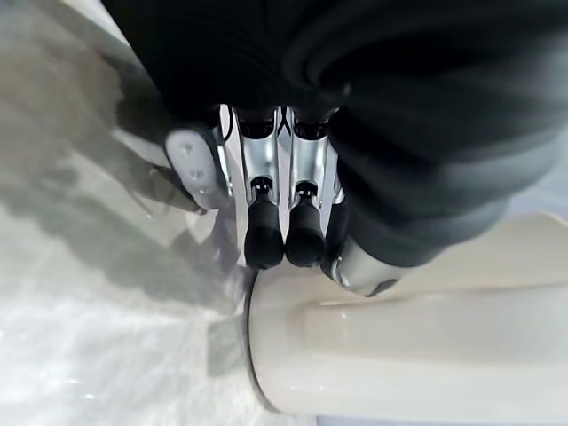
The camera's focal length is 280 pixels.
- Please tell me the depth of pixel (398, 251) as seen from the camera. Round it.
- Around 3 inches
- So how far away from us is pixel (291, 310) in this picture? Round it.
- Around 5 inches
- Please report the distance between the lens and pixel (259, 15). Round it.
- Around 2 inches
- Which is more close to camera, pixel (468, 231) or pixel (402, 300)?
- Pixel (468, 231)
- What is the distance between the camera and pixel (85, 194)? Round it.
- Around 3 inches
- Is pixel (181, 287) at less than 7 inches from the camera? Return a boolean.
- True
- Checking: how far is pixel (291, 310) from pixel (402, 300)? Round it.
- Around 2 inches
